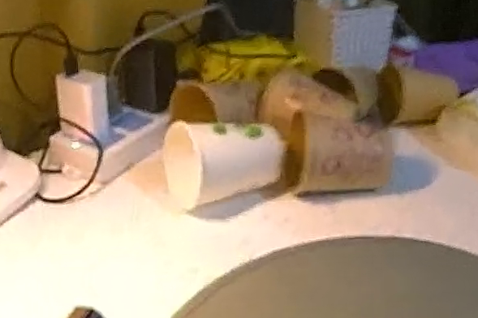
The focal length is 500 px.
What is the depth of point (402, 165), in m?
0.488
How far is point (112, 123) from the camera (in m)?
0.461
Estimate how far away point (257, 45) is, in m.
0.563
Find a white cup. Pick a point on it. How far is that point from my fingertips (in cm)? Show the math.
Where the fingertips would meet: pixel (292, 313), depth ≈ 13.1 cm
White cup: pixel (213, 160), depth ≈ 37.1 cm
Ahead = object depth − fingertip depth = 37.1 − 13.1 = 24.0 cm
Right of the fingertips ≈ -6.0 cm
Down from the fingertips ≈ -5.3 cm
Total distance = √(ahead² + right² + down²) = √(24.0² + (-6.0)² + (-5.3)²) = 25.3 cm
